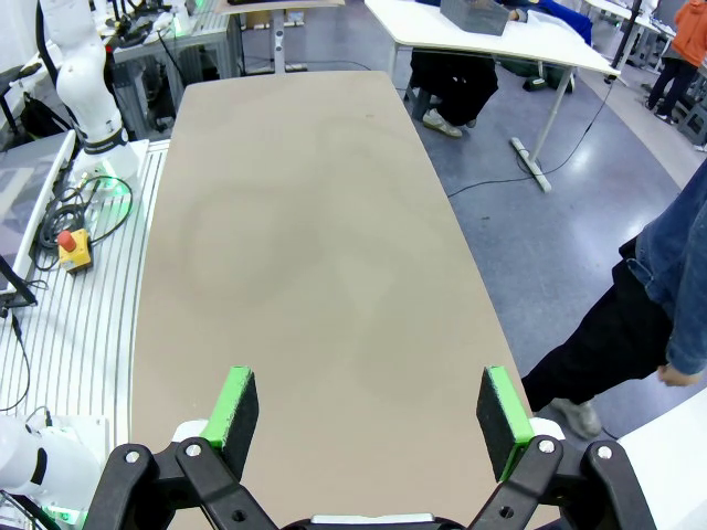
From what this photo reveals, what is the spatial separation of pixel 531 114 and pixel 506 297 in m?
1.798

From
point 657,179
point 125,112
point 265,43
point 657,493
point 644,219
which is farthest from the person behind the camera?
point 265,43

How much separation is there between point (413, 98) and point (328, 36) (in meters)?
1.474

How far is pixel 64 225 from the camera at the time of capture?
0.852 m

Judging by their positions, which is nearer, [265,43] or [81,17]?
[81,17]

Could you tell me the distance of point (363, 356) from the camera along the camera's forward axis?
1.951 ft

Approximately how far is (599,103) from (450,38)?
2.647 meters

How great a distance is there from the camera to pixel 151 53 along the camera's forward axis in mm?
1559

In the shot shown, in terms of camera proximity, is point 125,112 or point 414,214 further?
point 125,112

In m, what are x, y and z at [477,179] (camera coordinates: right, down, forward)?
(0.707, -0.548, 2.210)

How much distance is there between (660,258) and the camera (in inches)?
25.15

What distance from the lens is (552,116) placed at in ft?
6.678

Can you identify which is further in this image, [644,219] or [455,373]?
[644,219]

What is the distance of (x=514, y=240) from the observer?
1.948 m

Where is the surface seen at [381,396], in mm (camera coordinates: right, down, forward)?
(37, 177, 559)

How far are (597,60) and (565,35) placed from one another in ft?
0.896

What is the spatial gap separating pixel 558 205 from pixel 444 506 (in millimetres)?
2111

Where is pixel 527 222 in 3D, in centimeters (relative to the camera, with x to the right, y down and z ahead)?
(93.4, -28.0, 203.5)

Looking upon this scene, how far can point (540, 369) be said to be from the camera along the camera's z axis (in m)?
1.122

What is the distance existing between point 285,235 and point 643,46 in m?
5.819

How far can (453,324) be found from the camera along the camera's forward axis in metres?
0.636

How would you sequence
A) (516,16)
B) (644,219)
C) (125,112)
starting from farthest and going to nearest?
(644,219) > (125,112) > (516,16)

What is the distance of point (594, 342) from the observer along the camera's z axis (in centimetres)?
85.5
